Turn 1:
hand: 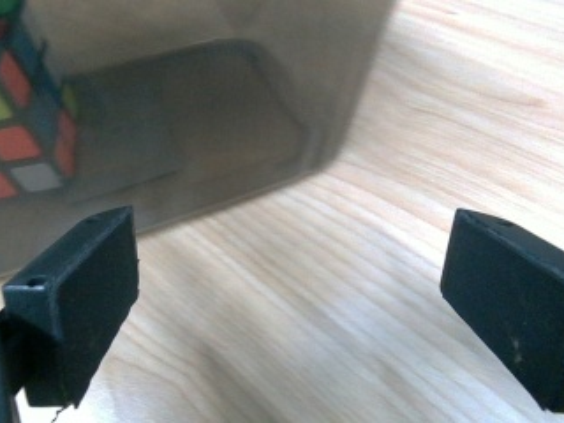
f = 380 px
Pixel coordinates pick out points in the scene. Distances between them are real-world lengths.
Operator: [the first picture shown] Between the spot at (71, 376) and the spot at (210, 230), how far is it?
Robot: 9.0 cm
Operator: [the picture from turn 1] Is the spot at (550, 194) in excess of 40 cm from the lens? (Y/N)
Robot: N
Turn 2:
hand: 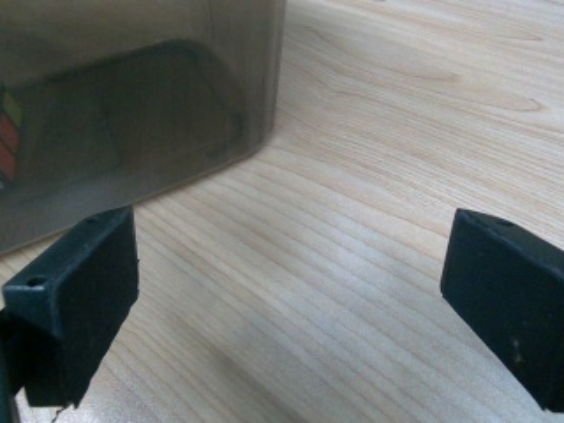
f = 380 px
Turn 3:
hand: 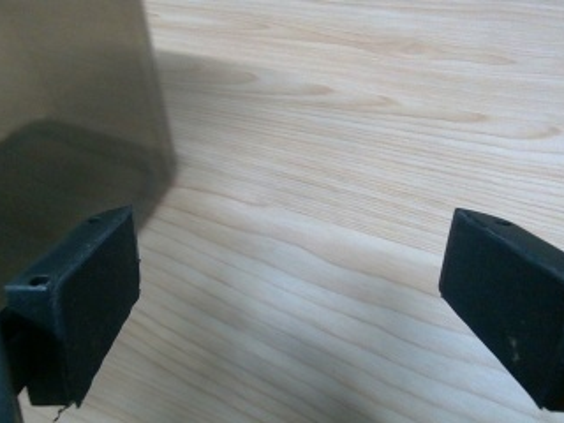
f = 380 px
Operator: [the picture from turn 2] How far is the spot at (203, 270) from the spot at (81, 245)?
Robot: 7.4 cm
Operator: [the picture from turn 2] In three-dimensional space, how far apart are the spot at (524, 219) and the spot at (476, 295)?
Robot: 8.9 cm
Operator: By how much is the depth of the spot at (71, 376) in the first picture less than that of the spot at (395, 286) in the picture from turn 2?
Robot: 7.8 cm
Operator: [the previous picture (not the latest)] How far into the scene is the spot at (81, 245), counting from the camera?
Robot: 7.1 cm
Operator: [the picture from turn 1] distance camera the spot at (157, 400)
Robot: 11.3 cm
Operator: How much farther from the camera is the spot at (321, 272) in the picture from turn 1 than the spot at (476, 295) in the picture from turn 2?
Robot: 5.4 cm
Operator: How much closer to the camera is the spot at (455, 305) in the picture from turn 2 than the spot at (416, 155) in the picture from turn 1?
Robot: 8.5 cm
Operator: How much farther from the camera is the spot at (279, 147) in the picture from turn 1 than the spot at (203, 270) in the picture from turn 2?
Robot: 3.6 cm
